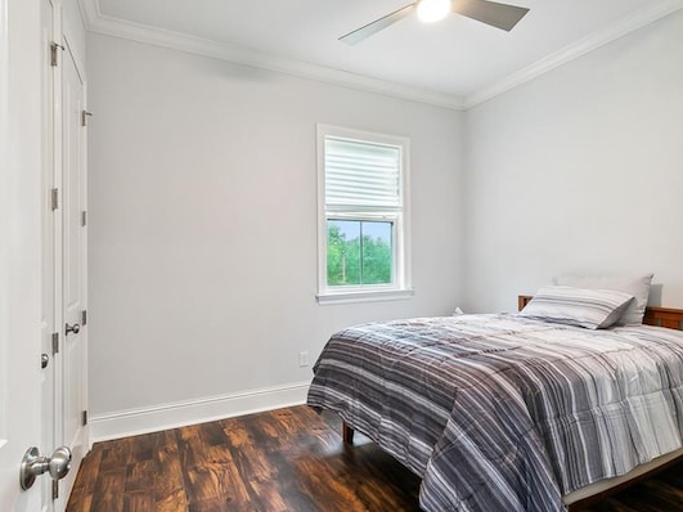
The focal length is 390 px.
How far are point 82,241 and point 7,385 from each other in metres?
2.15

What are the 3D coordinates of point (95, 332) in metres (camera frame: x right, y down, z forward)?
(-1.71, 0.53, 2.63)

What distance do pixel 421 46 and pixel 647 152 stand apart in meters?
1.82

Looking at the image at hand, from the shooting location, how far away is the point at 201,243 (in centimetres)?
300

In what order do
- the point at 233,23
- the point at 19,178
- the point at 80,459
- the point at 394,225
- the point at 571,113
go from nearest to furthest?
the point at 19,178, the point at 80,459, the point at 233,23, the point at 571,113, the point at 394,225

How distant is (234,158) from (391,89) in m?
1.75

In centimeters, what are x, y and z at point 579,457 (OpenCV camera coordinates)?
(97, 83, 165)

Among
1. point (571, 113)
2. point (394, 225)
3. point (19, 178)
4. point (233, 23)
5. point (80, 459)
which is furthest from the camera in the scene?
point (394, 225)

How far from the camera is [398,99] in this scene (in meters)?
3.97

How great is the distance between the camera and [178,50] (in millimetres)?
2938

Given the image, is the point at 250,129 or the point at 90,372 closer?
the point at 90,372

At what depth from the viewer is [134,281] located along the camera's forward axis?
9.06 ft

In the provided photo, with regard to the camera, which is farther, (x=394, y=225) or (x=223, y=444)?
(x=394, y=225)

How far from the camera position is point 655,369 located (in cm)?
201

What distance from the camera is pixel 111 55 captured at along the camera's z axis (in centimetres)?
271

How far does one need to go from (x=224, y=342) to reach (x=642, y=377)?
2625mm

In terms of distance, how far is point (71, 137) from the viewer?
2067mm

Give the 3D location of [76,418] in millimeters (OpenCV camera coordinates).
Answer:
(-1542, 946, 2180)

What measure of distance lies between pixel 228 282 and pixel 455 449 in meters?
2.14

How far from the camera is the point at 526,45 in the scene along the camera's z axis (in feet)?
10.7

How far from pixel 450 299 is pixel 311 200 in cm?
190

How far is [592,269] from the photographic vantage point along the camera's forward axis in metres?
3.20

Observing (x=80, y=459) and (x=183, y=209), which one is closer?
(x=80, y=459)
